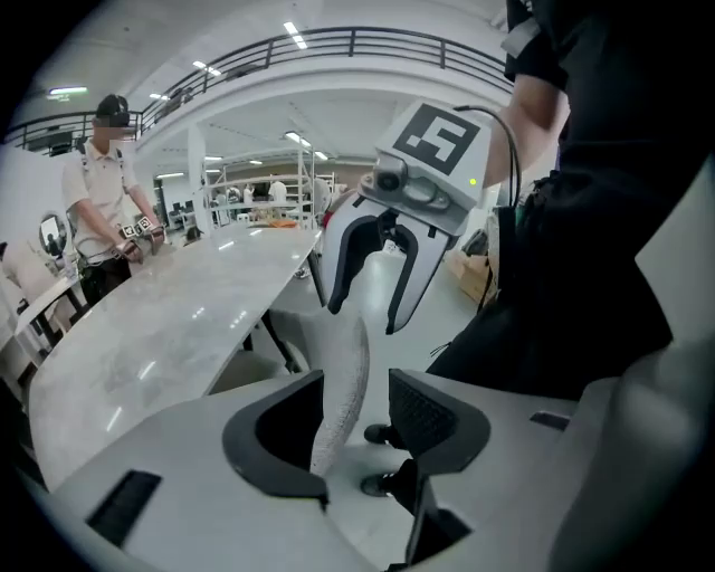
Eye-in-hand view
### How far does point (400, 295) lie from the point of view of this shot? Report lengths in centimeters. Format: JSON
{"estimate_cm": 13.2}

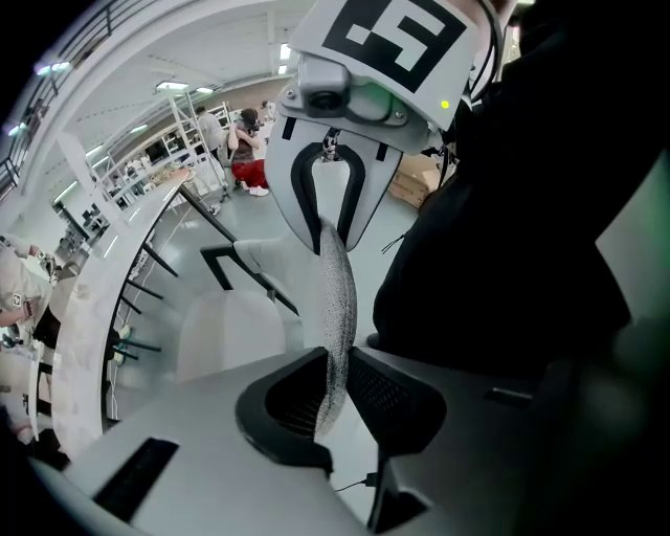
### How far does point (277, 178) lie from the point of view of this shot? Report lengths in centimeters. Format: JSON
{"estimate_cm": 10.0}

